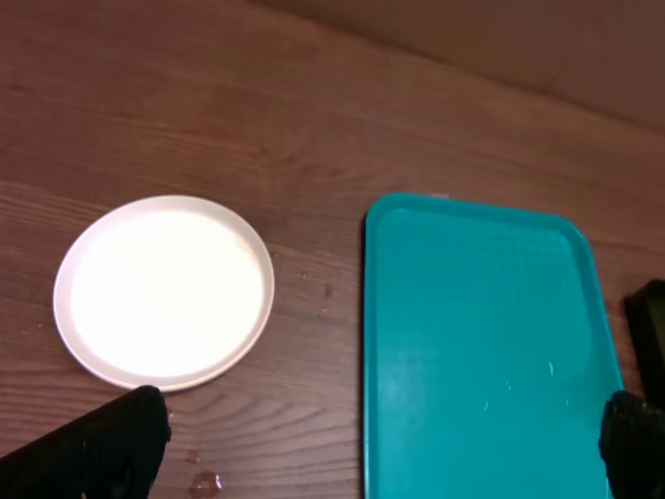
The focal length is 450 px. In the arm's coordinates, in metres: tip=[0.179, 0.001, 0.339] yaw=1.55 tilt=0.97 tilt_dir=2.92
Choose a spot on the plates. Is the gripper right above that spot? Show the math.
Plates: at (165, 293)
Where the gripper would land: (267, 465)
Gap right in the picture ~ -0.112 m
Gap up in the picture ~ 0.144 m
Picture right, in the arm's axes = (cos(yaw), sin(yaw)) = (cos(1.55), sin(1.55)) = (0.021, 1.000)
Picture up, in the arm's axes = (-sin(yaw), cos(yaw)) = (-1.000, 0.021)
Move = gap right * picture right + gap up * picture up = -0.112 * (0.021, 1.000) + 0.144 * (-1.000, 0.021) = (-0.146, -0.109) m
Target = tip + move = (0.179, 0.001) + (-0.146, -0.109) = (0.033, -0.108) m
Length of the move = sqrt((-0.146)**2 + (-0.109)**2) = 0.182 m
Lined up (within 0.02 m)? 0.182 >= 0.02, so no
